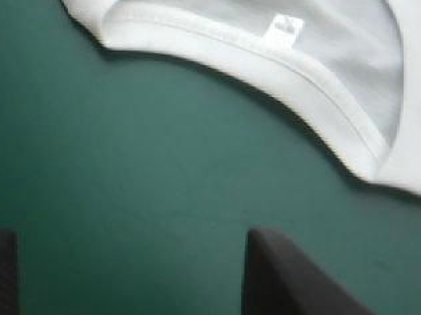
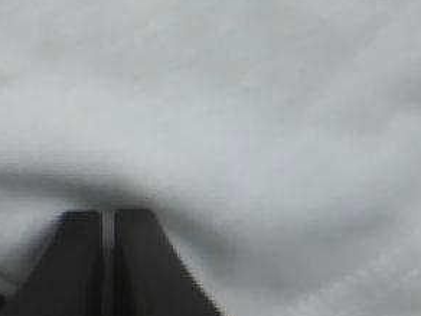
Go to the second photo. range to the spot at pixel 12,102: 10.8cm
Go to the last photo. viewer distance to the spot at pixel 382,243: 14.1cm
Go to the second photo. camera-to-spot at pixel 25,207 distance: 11.1cm
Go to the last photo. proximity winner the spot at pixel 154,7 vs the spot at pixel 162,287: the spot at pixel 162,287
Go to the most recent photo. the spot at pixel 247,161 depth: 12.6cm
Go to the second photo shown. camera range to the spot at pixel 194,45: 12.0cm
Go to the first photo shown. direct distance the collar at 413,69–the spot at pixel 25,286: 21.1cm
